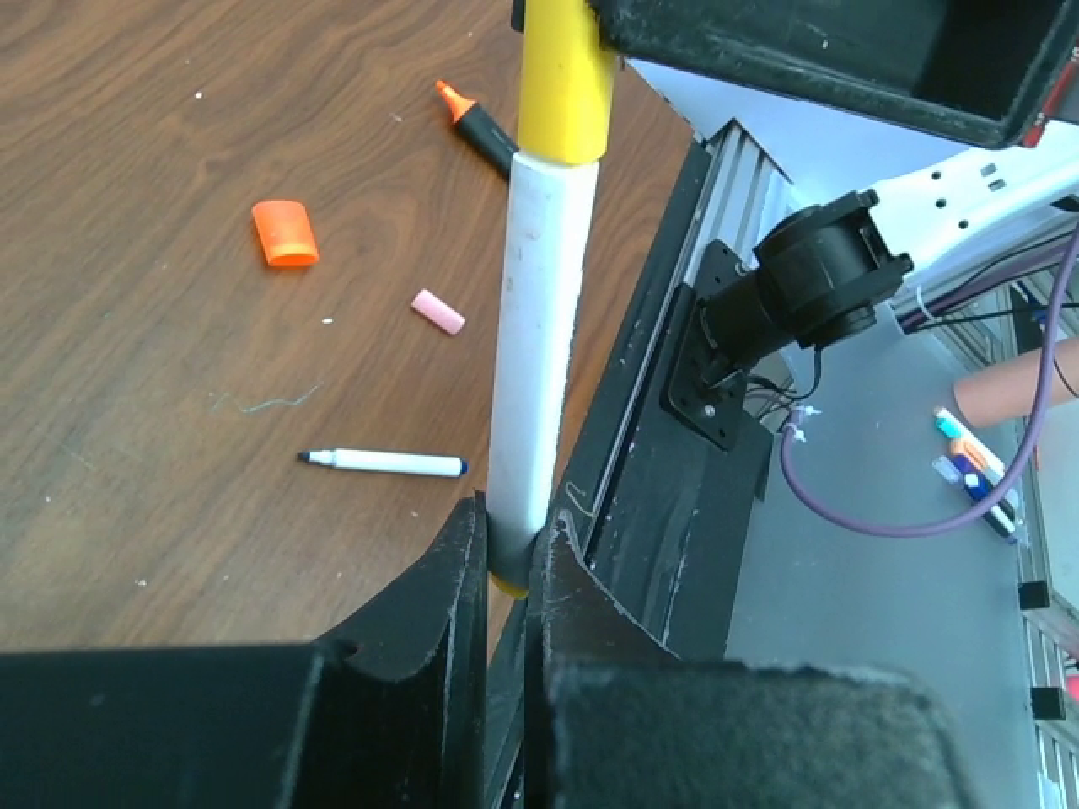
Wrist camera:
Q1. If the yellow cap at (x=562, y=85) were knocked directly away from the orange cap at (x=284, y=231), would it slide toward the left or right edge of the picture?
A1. right

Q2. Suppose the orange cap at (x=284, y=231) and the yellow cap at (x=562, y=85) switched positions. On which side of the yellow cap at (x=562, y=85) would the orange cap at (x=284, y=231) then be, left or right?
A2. right

